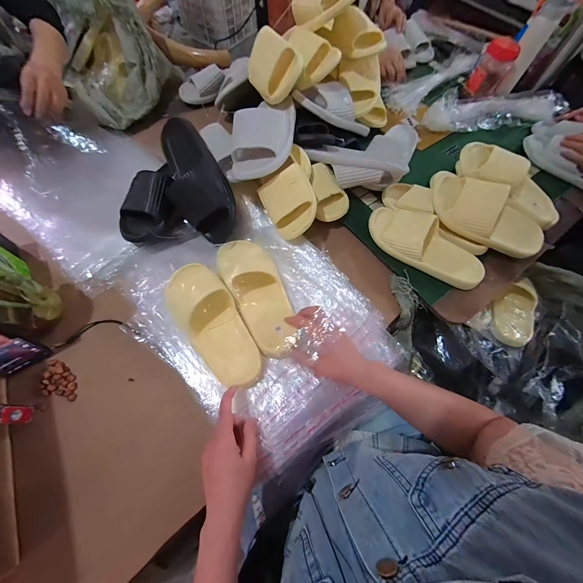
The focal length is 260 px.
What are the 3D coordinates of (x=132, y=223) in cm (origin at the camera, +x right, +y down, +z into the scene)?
(-33.1, -14.2, 54.1)

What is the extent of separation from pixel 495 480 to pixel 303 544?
0.630 feet

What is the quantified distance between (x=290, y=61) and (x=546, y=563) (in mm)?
756

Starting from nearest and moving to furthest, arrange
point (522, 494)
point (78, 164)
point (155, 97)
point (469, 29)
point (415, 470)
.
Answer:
point (522, 494) < point (415, 470) < point (78, 164) < point (155, 97) < point (469, 29)

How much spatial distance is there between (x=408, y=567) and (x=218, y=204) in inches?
21.19

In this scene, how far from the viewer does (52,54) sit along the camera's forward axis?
59.9 centimetres

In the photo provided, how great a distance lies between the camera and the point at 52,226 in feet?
1.795

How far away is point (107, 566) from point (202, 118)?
980mm

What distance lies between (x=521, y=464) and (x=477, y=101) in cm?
99.5

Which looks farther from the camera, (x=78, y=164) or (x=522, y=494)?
(x=78, y=164)

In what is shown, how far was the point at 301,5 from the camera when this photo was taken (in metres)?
0.542

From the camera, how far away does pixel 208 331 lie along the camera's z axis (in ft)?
1.444

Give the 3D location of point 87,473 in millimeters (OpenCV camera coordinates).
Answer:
(-320, 285, 406)

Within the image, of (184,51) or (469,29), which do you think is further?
(469,29)

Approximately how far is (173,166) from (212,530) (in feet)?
2.008

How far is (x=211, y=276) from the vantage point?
1.538 ft

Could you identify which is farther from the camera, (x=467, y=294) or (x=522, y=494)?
(x=467, y=294)

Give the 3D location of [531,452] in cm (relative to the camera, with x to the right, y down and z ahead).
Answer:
(26.2, 17.6, 28.3)

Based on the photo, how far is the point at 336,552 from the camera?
0.233 meters

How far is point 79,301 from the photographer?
514mm

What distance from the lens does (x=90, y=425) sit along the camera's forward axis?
0.434m

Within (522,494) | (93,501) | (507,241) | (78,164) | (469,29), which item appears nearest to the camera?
(522,494)

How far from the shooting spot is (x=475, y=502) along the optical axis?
0.212 m
